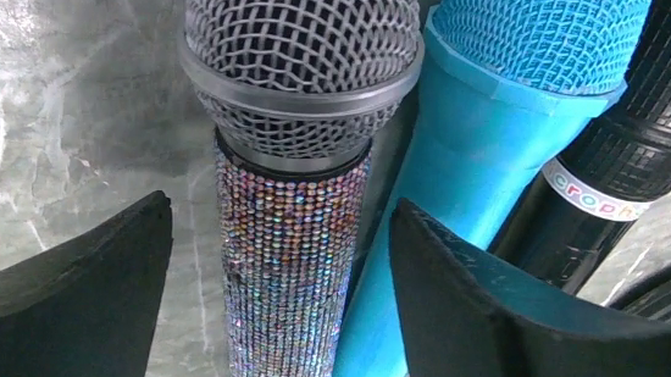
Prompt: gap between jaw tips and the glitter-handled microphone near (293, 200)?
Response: 3.6 cm

